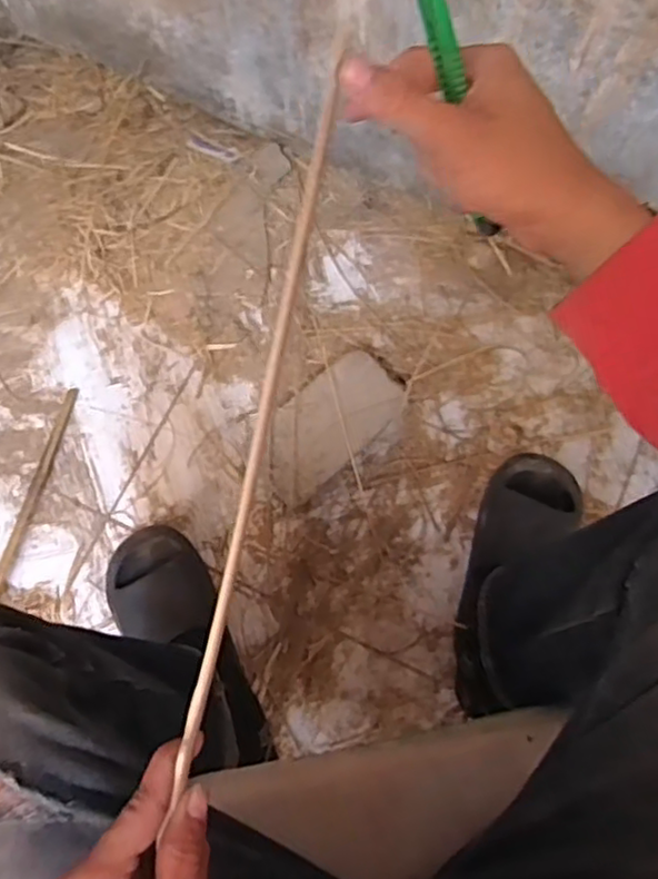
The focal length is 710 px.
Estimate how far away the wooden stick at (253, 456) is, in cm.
36.7
